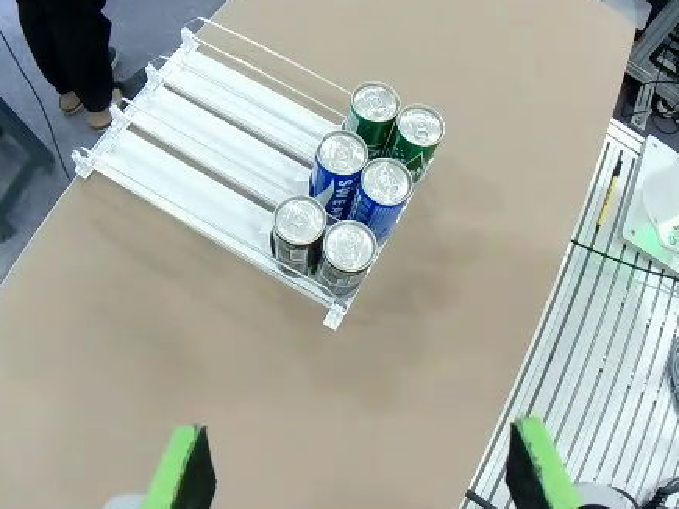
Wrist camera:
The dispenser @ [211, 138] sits 0.688 m from the camera.
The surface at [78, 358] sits 0.589 m from the camera.
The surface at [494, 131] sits 0.753 m from the camera.
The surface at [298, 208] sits 0.543 m from the camera.
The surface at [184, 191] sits 0.662 m from the camera.
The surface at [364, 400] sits 0.615 m from the camera.
